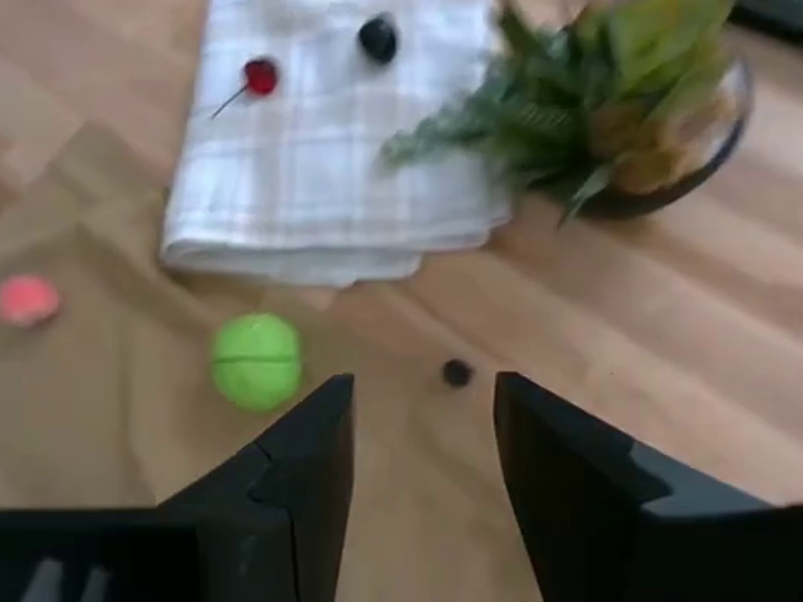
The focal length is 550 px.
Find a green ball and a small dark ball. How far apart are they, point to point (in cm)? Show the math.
Green ball: at (256, 362), depth ~ 28.4 cm
Small dark ball: at (457, 368), depth ~ 29.1 cm
Offset in the image plane ~ 10.6 cm
Depth offset = 29.1 - 28.4 = 0.7 cm
Straight-line distance = sqrt(offset in the image plane**2 + depth offset**2) = sqrt(10.6**2 + 0.7**2) = 10.6 cm
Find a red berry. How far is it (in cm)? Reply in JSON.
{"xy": [260, 69], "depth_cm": 34.1}
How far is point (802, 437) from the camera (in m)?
0.250
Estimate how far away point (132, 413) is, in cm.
33.1
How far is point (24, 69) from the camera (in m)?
0.441
